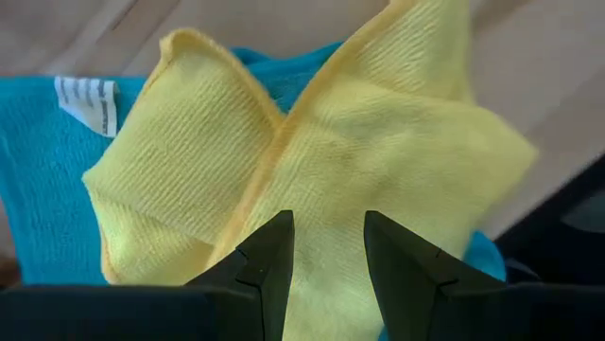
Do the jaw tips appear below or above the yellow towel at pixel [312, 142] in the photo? below
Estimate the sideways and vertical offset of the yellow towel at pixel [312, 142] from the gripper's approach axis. left by 0.7 cm, up by 2.7 cm
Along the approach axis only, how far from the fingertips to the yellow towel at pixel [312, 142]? about 1.6 cm
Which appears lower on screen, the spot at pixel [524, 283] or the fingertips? the spot at pixel [524, 283]
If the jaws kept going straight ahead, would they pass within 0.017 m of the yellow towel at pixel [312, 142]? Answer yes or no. no
